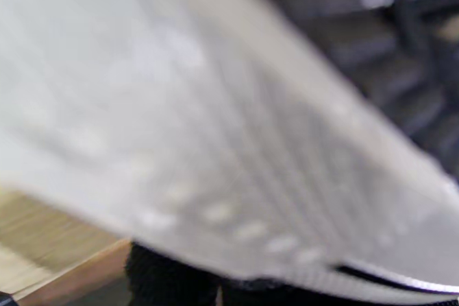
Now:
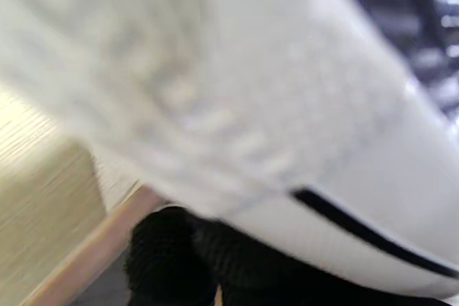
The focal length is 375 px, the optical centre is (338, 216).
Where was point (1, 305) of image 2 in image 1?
[89, 245]
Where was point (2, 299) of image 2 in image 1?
[93, 240]
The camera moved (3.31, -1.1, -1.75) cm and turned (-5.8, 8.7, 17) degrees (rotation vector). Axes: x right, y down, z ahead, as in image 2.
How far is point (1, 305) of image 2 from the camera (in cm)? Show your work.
In image 1: (89, 245)
Lens distortion: too large to triangulate
Estimated depth ≈ 32.1 cm
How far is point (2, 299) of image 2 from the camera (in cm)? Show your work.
In image 1: (93, 240)
Lens distortion: too large to triangulate
Estimated depth ≈ 31.6 cm
